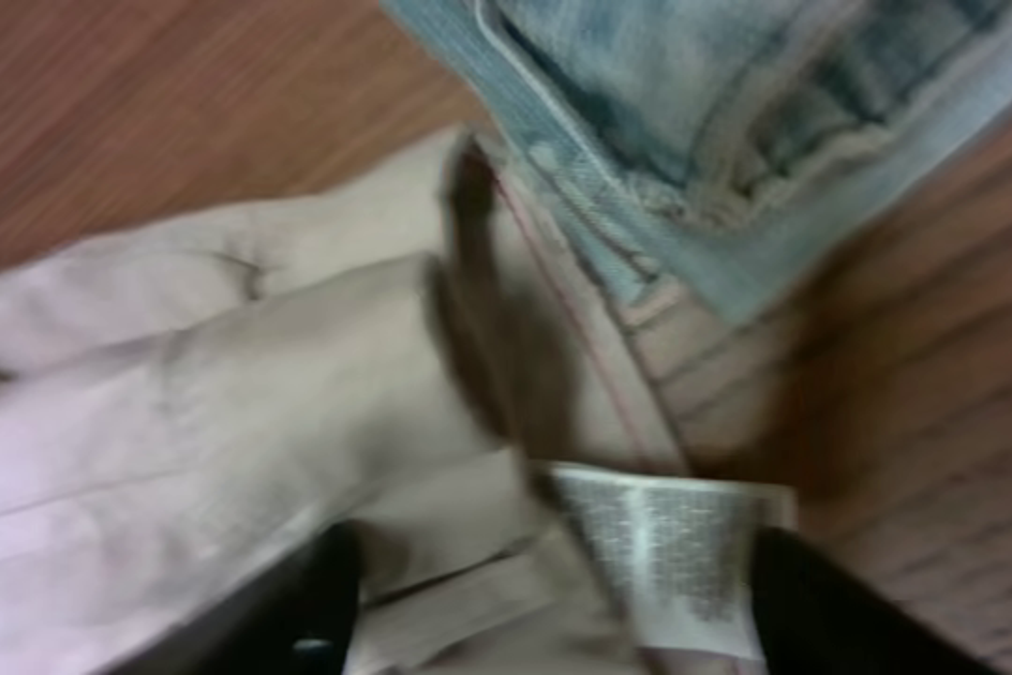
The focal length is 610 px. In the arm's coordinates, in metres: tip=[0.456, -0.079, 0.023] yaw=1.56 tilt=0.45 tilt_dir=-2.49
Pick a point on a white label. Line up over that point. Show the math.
White label: pixel (681, 544)
Spot straight below the gripper: (581, 515)
Offset right in the image ≈ 0.018 m
Offset up in the image ≈ -0.004 m
Image right, in the arm's axes = (cos(yaw), sin(yaw)) = (cos(1.56), sin(1.56)) = (0.011, 1.000)
Image up, in the arm's axes = (-sin(yaw), cos(yaw)) = (-1.000, 0.011)
Move = offset right · image right + offset up · image up = 0.018 · (0.011, 1.000) + (-0.004) · (-1.000, 0.011) = (0.004, 0.018) m
Goal = tip + move = (0.456, -0.079) + (0.004, 0.018) = (0.460, -0.061) m
Distance to move = √(0.004² + 0.018²) = 0.018 m
Lined up before the move (within 0.02 m)? 0.018 < 0.02, so yes
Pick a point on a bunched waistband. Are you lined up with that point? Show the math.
Bunched waistband: pixel (240, 392)
Spot straight below the gripper: (581, 515)
Offset right in the image ≈ -0.055 m
Offset up in the image ≈ 0.023 m
Image right, in the arm's axes = (cos(yaw), sin(yaw)) = (cos(1.56), sin(1.56)) = (0.011, 1.000)
Image up, in the arm's axes = (-sin(yaw), cos(yaw)) = (-1.000, 0.011)
Move = offset right · image right + offset up · image up = -0.055 · (0.011, 1.000) + 0.023 · (-1.000, 0.011) = (-0.024, -0.055) m
Goal = tip + move = (0.456, -0.079) + (-0.024, -0.055) = (0.432, -0.134) m
Distance to move = √((-0.024)² + (-0.055)²) = 0.060 m
Lined up (within 0.02 m)? 0.060 ≥ 0.02, so no
